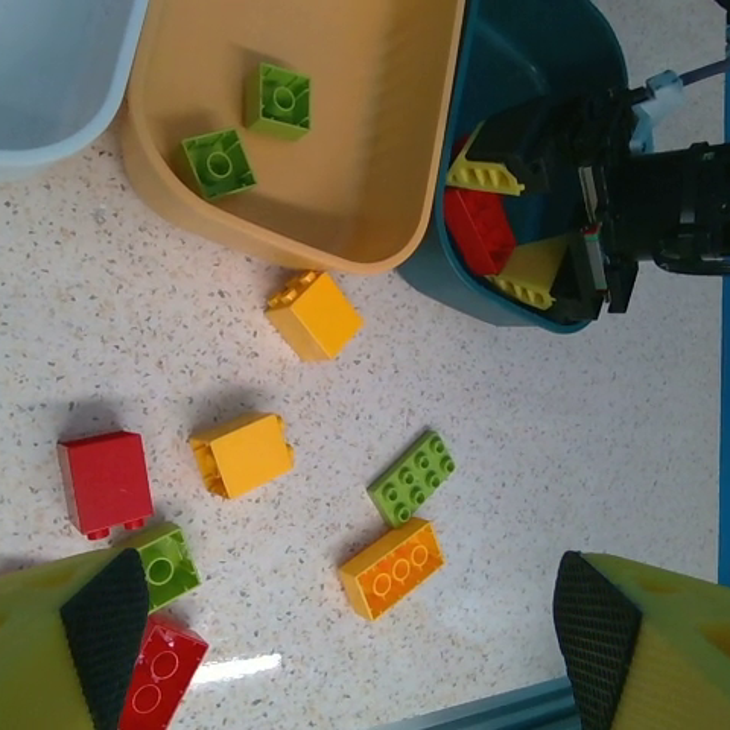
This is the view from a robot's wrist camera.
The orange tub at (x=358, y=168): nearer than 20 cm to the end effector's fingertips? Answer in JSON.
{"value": false}
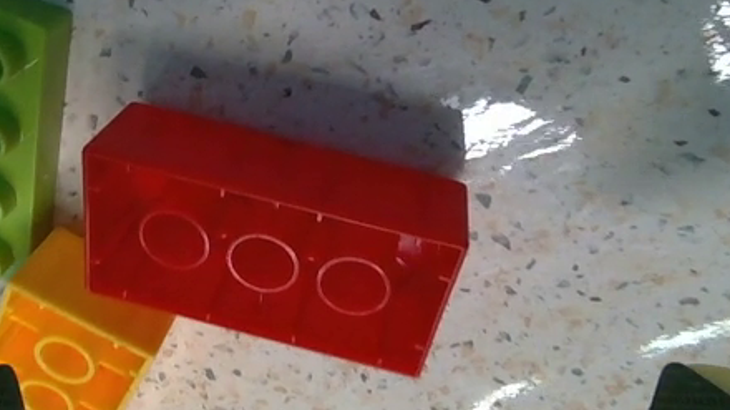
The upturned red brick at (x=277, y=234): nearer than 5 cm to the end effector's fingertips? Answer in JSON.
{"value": true}
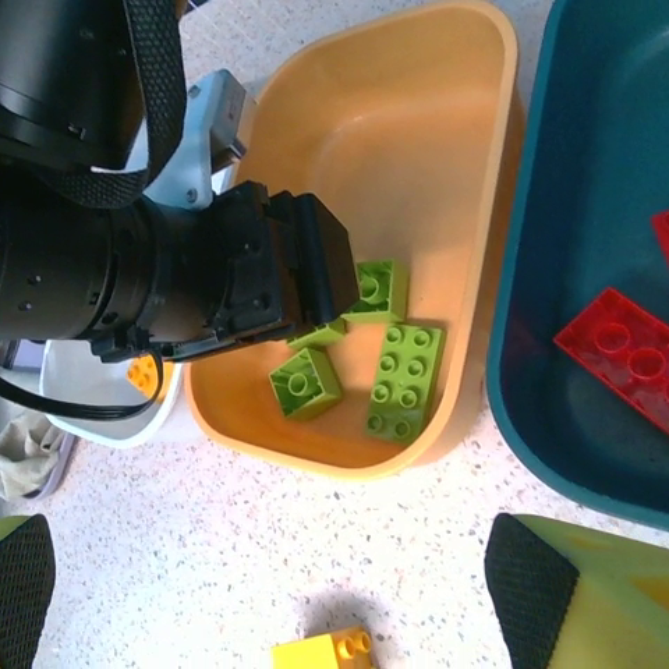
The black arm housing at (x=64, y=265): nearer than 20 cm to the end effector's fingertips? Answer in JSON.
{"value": true}
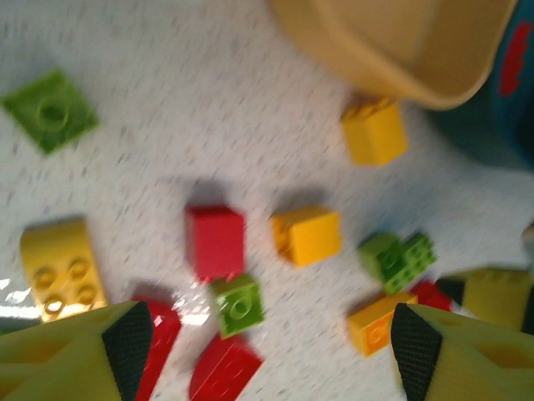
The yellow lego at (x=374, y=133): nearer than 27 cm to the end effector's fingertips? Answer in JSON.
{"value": true}
